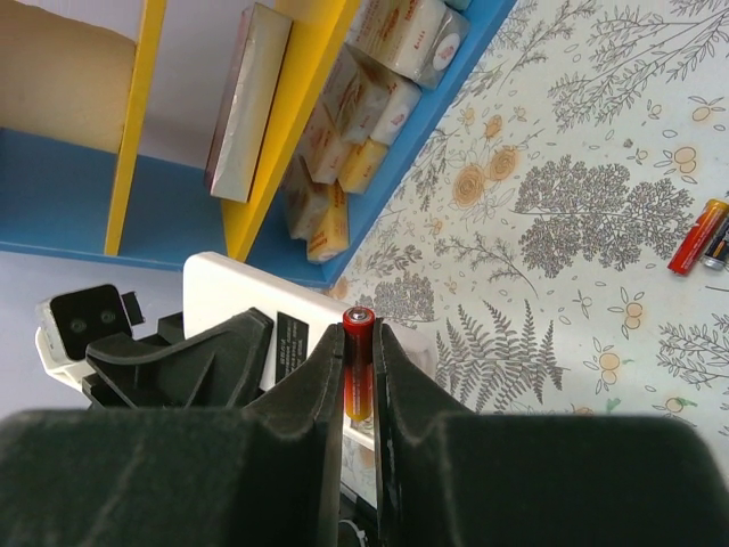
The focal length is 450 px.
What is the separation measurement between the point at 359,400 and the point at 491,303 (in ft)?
0.821

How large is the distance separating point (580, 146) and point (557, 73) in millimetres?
68

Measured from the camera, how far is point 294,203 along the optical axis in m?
0.586

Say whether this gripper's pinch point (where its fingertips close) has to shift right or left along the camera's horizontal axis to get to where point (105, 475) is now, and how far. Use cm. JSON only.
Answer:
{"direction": "left", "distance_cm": 1.7}

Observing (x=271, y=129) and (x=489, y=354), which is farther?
(x=271, y=129)

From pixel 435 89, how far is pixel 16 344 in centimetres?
59.0

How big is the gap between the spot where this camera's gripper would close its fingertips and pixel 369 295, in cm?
38.4

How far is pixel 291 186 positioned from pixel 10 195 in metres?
0.308

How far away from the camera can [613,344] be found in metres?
0.284

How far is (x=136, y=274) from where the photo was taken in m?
0.628

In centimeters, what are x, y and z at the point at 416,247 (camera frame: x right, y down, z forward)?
(5.4, -3.2, 46.9)

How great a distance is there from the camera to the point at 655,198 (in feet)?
0.896

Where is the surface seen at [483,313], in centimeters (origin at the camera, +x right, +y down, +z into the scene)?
(10.0, 3.0, 37.9)

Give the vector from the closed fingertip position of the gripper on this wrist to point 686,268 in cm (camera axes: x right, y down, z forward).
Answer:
(18.1, -2.5, 9.9)

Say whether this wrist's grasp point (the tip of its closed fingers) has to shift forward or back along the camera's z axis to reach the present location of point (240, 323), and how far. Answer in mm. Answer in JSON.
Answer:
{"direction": "forward", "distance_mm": 45}

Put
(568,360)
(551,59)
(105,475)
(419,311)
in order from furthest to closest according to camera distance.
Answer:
(419,311)
(551,59)
(568,360)
(105,475)

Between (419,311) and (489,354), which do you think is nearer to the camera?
(489,354)

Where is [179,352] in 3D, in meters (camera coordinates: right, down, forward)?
(-0.090, 0.036, 0.216)

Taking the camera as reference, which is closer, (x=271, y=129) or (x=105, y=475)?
(x=105, y=475)

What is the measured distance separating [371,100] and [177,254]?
0.277m

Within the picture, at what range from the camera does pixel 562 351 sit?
0.314m

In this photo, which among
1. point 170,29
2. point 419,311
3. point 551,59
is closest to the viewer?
point 551,59

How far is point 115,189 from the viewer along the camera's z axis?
0.419m

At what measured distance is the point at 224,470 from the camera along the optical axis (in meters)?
0.035

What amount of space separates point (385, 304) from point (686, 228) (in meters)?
0.302

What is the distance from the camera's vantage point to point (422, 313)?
44.8cm

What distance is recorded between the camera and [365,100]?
18.14 inches
